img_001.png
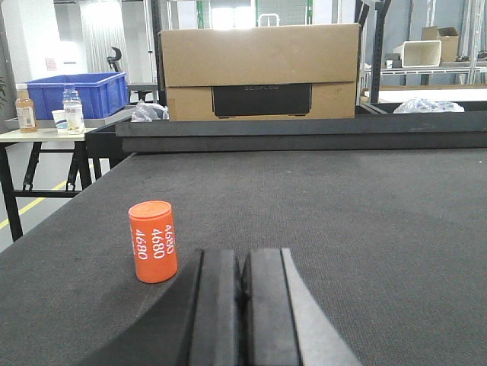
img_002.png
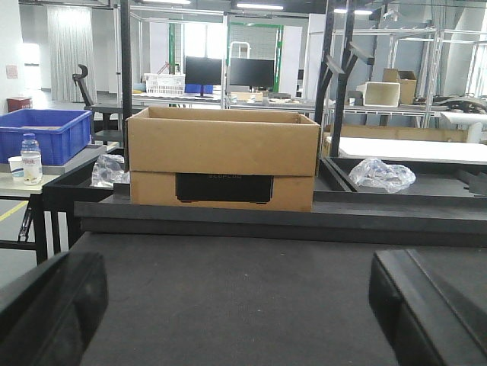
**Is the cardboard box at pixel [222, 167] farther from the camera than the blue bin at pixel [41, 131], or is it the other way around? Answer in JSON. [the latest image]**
{"result": "blue bin"}

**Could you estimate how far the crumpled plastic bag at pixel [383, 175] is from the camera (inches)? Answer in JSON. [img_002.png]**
{"result_in": 65}

